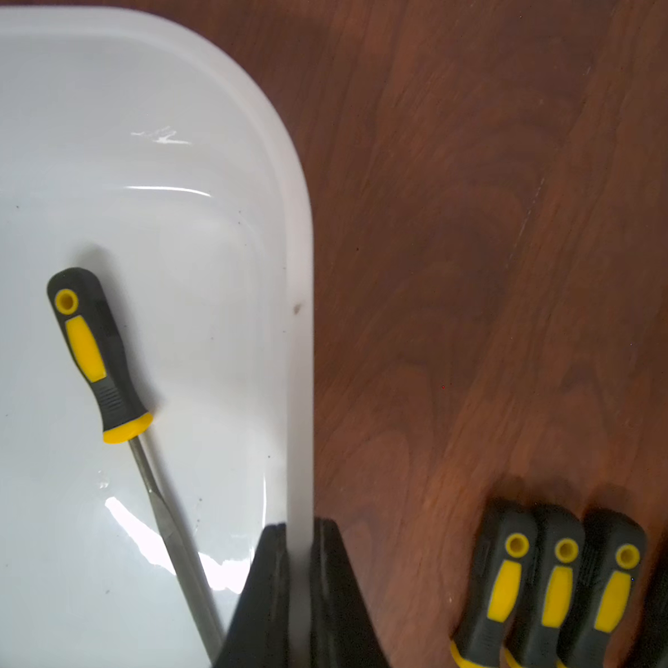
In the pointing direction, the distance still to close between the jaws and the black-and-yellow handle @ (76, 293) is 0.064 meters.
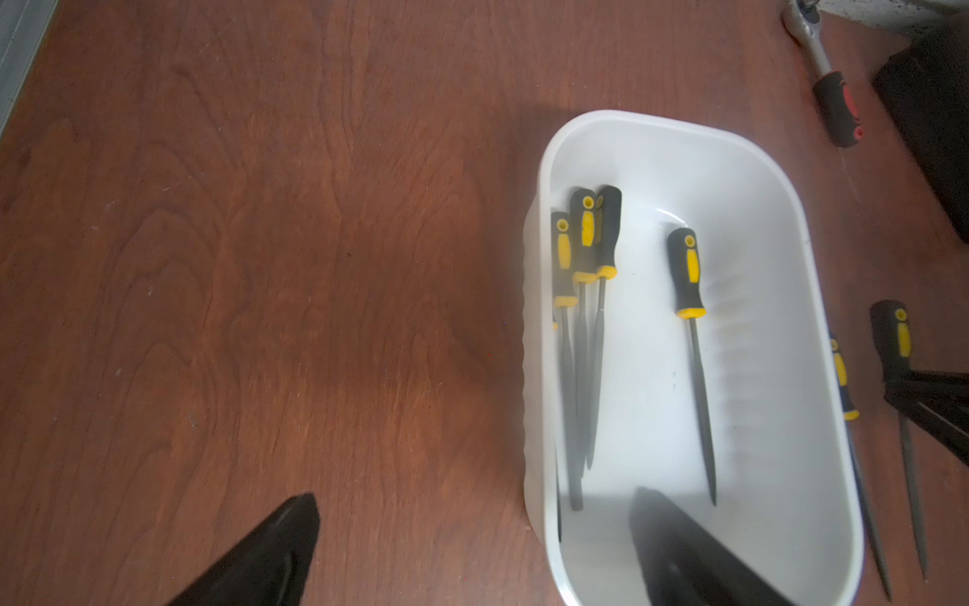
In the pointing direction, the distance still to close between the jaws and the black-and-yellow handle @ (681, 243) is 0.181 meters.
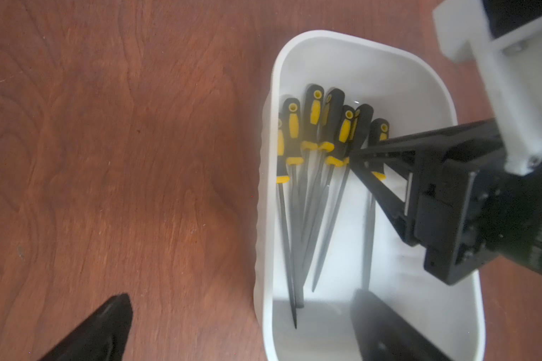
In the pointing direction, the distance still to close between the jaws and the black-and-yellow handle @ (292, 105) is 0.174 meters.
